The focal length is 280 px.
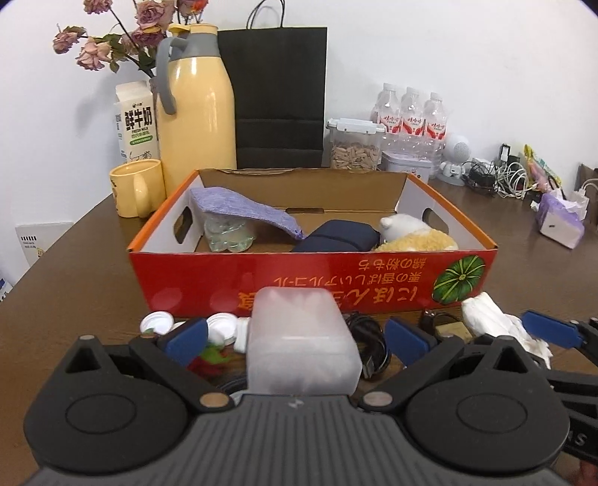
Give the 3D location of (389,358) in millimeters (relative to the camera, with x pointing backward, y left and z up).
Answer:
(-193, -70, -83)

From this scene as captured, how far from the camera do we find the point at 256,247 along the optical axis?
335 millimetres

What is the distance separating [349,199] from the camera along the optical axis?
427 mm

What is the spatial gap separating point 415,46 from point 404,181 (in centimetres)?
43.1

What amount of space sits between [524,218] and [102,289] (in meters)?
0.784

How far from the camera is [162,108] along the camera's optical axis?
14.64 inches

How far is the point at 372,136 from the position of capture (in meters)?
0.511

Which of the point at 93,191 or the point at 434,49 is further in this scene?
the point at 93,191

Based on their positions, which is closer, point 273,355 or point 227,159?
point 273,355

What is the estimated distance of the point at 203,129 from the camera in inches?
15.81

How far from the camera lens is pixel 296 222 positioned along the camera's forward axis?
37.0 centimetres

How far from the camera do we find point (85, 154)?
2.045 feet

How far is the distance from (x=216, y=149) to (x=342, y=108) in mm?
351

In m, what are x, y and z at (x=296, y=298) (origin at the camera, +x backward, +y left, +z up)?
(-0.198, 0.000, -0.035)

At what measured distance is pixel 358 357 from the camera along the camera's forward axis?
0.495 feet

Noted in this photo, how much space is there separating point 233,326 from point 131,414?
0.168 meters

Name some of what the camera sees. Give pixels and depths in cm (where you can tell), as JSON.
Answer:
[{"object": "translucent plastic box", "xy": [301, 344], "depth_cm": 14.8}, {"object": "plush toy", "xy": [415, 234], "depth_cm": 26.1}, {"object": "purple cloth", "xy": [243, 208], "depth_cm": 29.5}, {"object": "yellow thermos", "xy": [198, 123], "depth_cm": 39.3}, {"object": "red cardboard box", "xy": [318, 284], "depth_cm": 21.7}, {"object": "black cable", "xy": [368, 337]}]

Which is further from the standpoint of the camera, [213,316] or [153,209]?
[153,209]
